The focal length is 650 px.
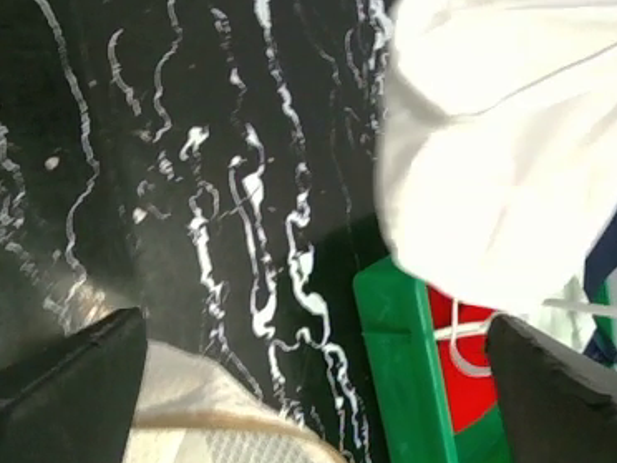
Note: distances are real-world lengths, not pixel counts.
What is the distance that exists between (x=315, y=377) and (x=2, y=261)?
0.686ft

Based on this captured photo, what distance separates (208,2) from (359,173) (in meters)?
0.157

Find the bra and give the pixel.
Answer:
[541,158]

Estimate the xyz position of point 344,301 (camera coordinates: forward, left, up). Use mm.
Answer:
(434, -24, -47)

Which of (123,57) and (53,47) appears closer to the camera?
(53,47)

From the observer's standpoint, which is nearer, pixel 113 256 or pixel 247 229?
pixel 113 256

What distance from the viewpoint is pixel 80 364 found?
0.114 metres

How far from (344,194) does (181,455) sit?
0.202m

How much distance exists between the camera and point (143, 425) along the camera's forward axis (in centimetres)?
22.5

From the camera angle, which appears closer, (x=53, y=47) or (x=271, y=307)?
(x=53, y=47)

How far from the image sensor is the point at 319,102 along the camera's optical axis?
16.64 inches

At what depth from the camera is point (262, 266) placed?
1.239 feet

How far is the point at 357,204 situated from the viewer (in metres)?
0.450

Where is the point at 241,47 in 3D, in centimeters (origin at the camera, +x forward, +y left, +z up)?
(37.3, 3.8, 10.5)

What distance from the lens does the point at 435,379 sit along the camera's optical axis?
40.1cm

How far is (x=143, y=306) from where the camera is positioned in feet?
1.034

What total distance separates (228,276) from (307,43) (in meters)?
0.162

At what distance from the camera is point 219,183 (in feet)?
1.168
